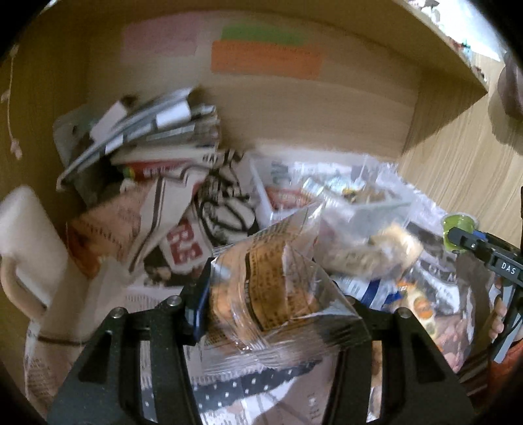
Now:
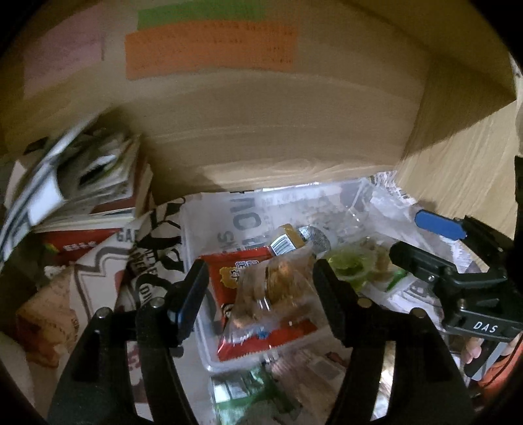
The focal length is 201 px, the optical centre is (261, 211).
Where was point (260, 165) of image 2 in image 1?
[294, 144]
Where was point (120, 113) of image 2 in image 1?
[201, 93]
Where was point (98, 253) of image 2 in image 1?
[184, 168]
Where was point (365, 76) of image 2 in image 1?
[368, 85]
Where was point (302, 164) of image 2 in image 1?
[323, 147]
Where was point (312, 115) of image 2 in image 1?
[330, 111]
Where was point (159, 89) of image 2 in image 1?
[232, 81]
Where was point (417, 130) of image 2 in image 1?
[414, 129]
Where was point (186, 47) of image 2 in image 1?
[252, 58]
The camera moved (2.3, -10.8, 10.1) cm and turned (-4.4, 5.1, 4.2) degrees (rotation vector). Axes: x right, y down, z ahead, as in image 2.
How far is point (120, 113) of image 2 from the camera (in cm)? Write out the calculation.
Same point in image 1: (201, 93)
Lens distortion: too large to triangulate
Depth ≈ 17.7 cm
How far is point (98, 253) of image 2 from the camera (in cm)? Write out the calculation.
Same point in image 1: (184, 168)
Lens distortion: too large to triangulate
Depth ≈ 14.0 cm
